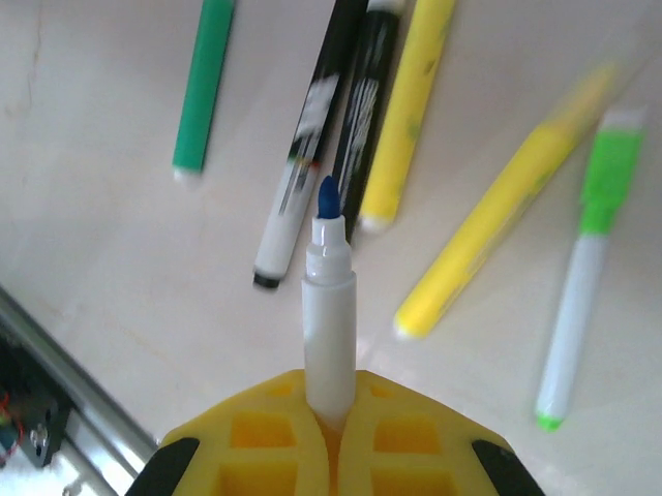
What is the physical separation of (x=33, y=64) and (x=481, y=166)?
340mm

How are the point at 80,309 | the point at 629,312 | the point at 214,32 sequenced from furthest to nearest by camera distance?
the point at 80,309
the point at 214,32
the point at 629,312

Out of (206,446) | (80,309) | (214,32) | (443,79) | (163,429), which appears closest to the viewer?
(206,446)

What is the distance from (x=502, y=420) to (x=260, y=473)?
13.7cm

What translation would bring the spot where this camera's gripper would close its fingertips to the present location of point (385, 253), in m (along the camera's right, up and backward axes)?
(0.024, 0.031, -0.090)

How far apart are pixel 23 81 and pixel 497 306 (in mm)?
378

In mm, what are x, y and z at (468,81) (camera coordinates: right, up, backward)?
(56, 68, -163)

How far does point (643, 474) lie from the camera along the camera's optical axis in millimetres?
142

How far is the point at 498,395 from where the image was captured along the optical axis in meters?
0.16

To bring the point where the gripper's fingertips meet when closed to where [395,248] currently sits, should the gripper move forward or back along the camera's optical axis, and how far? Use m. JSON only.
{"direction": "forward", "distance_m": 0.087}

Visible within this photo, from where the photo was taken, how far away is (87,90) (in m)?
0.28

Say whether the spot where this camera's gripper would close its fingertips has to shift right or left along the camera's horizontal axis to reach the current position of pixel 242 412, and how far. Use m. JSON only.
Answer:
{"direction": "left", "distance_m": 0.016}

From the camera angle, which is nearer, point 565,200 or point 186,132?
point 565,200

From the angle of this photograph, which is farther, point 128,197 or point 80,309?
point 80,309

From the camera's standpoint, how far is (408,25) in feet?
0.56

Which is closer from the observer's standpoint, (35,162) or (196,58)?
(196,58)

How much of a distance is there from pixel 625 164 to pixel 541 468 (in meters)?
0.12

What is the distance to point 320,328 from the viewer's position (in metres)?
0.07

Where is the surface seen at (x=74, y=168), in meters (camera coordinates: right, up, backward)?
(-0.183, 0.057, -0.291)

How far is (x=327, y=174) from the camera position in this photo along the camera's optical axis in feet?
0.63

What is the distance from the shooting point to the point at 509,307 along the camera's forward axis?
0.525 feet

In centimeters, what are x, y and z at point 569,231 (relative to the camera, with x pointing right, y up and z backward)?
(8.9, 0.6, -14.9)

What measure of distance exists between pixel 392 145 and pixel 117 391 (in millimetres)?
251

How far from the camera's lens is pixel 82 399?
301 mm

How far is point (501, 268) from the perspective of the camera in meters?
0.16

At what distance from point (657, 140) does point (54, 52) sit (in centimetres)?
36.7

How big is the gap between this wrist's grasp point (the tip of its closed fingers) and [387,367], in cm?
9.7
